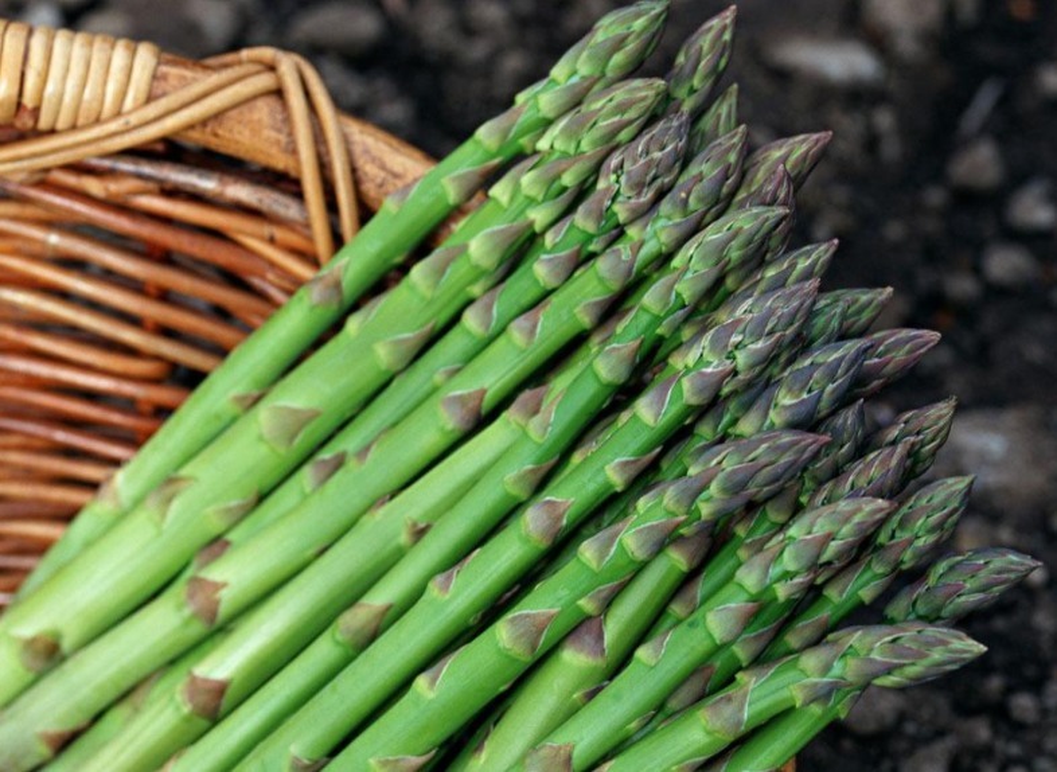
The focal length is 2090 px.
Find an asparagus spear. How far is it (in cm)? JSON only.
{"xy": [503, 301], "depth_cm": 50.2}
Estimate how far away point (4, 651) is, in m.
0.533
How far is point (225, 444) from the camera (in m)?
0.525
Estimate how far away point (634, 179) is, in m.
0.494
